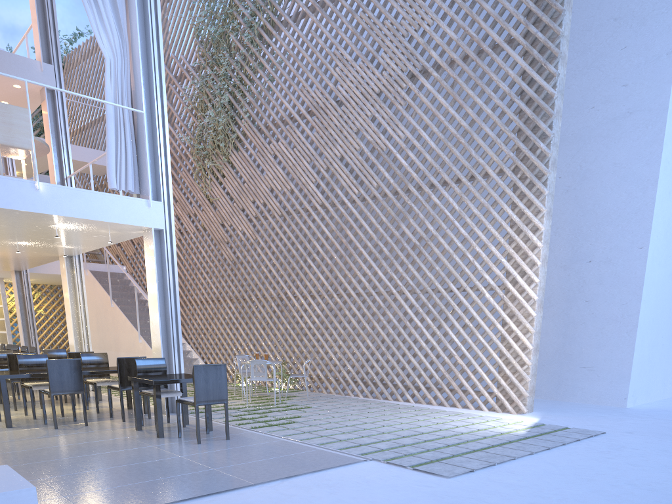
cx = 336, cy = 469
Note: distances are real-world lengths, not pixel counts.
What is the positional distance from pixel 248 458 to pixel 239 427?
872mm

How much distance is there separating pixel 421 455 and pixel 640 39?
3709 mm

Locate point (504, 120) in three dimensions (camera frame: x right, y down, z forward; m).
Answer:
(1.47, -3.04, 4.71)

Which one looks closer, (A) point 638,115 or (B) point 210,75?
(A) point 638,115

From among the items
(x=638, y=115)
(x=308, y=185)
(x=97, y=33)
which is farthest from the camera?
(x=308, y=185)

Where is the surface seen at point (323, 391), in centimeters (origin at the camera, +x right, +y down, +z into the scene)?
(-12, -75, 520)

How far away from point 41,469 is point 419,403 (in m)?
3.03

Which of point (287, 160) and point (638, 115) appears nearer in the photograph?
point (638, 115)

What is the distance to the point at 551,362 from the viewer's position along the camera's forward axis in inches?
187

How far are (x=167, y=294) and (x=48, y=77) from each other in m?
2.57

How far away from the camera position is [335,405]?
431 cm

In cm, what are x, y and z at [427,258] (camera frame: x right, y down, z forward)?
(71, -165, 421)

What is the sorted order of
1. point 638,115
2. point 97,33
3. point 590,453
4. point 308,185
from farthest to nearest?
point 308,185
point 638,115
point 97,33
point 590,453

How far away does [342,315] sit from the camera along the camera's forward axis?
16.1 ft

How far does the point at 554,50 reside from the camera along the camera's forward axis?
337 cm

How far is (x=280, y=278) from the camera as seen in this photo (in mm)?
5324

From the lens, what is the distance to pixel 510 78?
4.61 metres

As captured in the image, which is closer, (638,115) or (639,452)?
(639,452)

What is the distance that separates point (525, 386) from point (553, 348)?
100 cm

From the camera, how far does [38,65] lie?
14.6 ft

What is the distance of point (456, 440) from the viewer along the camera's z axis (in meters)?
3.00

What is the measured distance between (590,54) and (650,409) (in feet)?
9.05

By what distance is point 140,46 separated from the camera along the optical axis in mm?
3330
